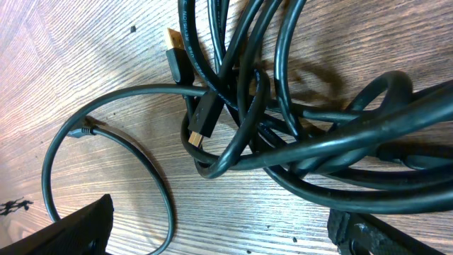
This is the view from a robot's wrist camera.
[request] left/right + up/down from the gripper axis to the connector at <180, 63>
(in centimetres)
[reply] left 2.6 centimetres; up 4.9 centimetres
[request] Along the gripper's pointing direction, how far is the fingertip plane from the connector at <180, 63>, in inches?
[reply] 2.5 inches
